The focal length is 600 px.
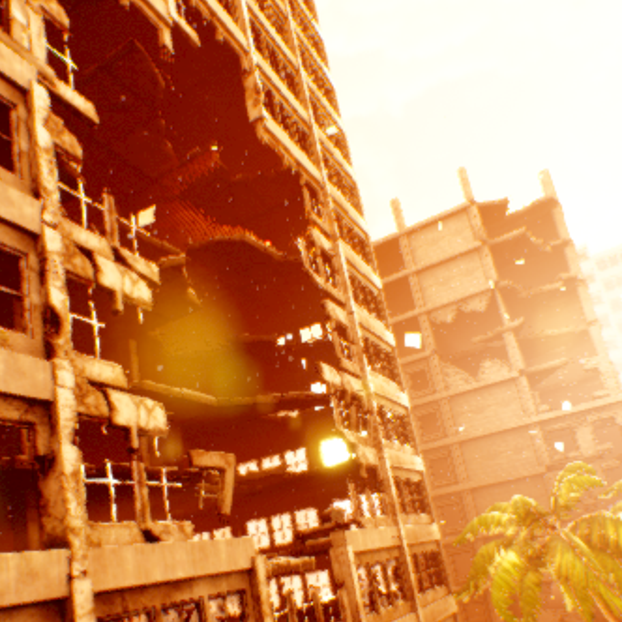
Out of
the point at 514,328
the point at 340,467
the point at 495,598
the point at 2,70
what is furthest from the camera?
the point at 514,328

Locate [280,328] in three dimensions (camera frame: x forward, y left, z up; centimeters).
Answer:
(3175, 167, -113)

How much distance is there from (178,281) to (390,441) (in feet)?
35.1

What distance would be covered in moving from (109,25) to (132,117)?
3.10 m

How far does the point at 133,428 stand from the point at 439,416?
32.0 m

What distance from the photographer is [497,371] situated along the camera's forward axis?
3930cm

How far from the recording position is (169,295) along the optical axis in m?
20.3

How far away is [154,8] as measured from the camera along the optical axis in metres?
17.8

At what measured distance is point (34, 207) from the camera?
10.6 meters

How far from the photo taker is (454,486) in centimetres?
3787

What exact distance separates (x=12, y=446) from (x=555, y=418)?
3152 centimetres

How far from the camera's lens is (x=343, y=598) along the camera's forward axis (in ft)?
51.4

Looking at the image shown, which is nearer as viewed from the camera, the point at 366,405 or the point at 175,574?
the point at 175,574

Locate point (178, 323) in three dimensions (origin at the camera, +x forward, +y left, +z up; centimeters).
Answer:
(2939, 650, -76)

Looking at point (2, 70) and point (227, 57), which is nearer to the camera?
point (2, 70)

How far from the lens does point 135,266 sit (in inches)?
501

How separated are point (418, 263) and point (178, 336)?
20.2 meters

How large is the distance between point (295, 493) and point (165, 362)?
28.7 feet

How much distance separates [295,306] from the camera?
30.3m

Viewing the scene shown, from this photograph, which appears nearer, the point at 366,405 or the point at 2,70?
the point at 2,70

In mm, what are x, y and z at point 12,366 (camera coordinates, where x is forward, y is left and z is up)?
(8789, 4496, -861)

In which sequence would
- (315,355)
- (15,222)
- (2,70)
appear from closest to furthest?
(15,222)
(2,70)
(315,355)

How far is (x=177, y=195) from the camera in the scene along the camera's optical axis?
2563cm
